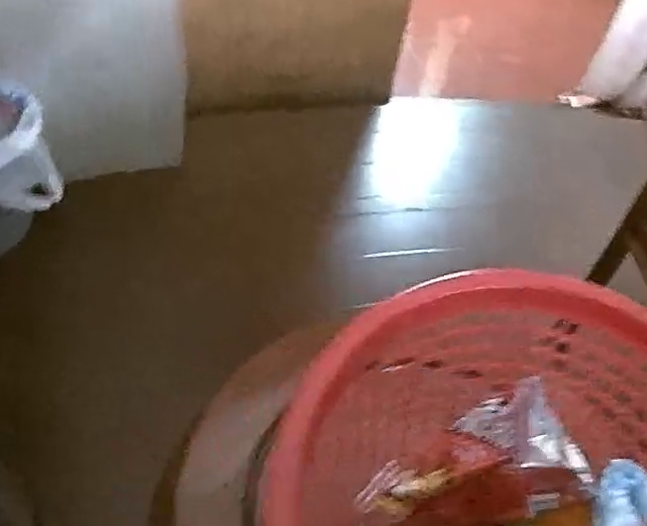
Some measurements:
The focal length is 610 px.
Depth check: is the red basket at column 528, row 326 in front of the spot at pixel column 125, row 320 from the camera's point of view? yes
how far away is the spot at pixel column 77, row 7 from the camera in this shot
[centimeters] The spot at pixel column 77, row 7 sits about 85.9cm away.
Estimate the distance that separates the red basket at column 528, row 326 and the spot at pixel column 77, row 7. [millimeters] About 897mm, straight-line.
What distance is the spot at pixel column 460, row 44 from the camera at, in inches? Approximately 80.0in.
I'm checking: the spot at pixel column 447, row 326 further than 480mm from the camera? no
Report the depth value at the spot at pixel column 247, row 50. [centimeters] Depth: 137.6cm.
